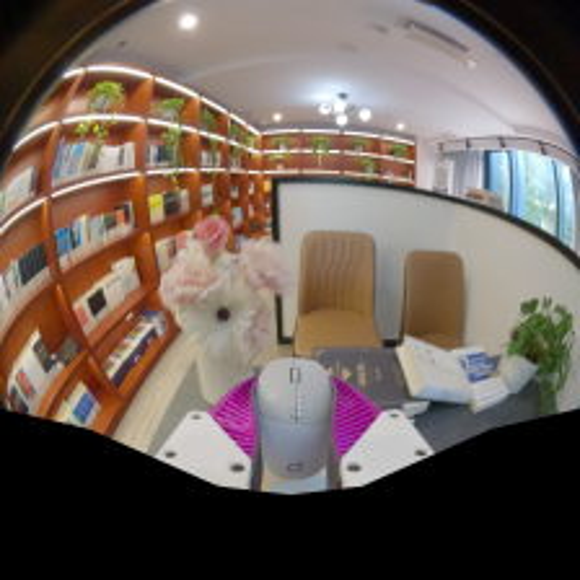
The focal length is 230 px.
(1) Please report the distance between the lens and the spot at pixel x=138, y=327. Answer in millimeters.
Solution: approximately 1483 mm
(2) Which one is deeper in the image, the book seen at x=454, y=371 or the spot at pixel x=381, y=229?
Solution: the spot at pixel x=381, y=229
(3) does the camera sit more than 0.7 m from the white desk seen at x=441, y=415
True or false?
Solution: false
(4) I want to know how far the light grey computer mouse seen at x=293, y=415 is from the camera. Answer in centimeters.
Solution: approximately 11.1 cm
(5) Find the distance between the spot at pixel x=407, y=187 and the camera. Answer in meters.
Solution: approximately 1.088 m
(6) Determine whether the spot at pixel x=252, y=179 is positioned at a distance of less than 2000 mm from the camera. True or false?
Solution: false
